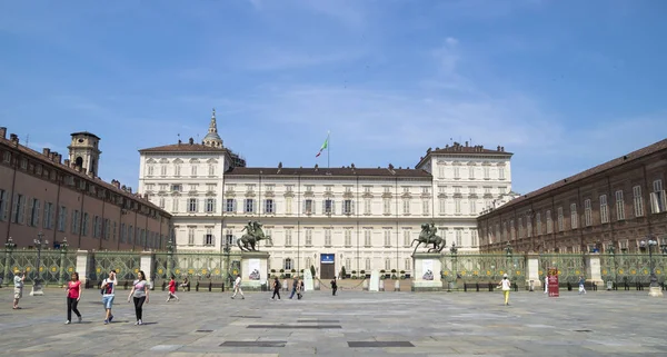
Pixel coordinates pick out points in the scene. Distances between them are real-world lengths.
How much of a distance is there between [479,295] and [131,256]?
22.1 metres

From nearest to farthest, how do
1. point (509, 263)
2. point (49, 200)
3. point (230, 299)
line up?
point (230, 299) → point (509, 263) → point (49, 200)

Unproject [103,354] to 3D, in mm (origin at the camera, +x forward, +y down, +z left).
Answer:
(9969, 3205, 4188)

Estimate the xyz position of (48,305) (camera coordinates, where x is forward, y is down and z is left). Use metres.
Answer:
(21.70, 5.03, 11.33)

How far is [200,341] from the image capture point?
462 inches

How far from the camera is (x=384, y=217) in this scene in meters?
75.1

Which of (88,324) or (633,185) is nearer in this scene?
(88,324)

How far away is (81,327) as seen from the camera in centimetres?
1416

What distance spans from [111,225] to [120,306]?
38.1m

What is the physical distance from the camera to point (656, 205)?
37.9 m

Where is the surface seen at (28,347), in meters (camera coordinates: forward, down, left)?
(10.52, 3.25, 5.87)

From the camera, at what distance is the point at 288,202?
75.6 metres

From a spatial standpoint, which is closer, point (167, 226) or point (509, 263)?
point (509, 263)

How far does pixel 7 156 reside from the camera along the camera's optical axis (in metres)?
38.8

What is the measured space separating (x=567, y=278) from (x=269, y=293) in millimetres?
20365

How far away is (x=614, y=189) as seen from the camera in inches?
1714

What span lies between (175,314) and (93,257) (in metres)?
19.7

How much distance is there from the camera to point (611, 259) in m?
37.3

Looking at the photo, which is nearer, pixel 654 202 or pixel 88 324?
pixel 88 324

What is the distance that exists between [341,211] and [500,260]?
38.6 metres

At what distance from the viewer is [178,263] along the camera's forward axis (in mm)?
36656

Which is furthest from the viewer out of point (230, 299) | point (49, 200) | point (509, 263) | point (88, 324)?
point (49, 200)

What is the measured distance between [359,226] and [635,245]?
39.5 meters
